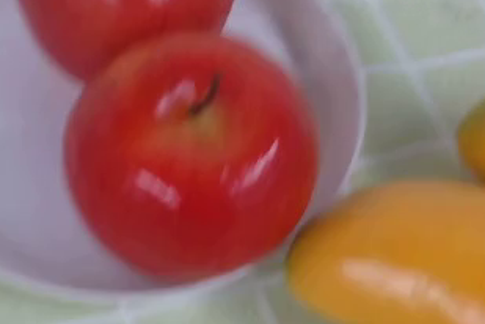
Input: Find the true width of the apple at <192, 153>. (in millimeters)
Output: Approximately 76 millimeters.
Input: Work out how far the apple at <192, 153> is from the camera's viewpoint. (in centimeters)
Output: Approximately 27.3 centimeters.
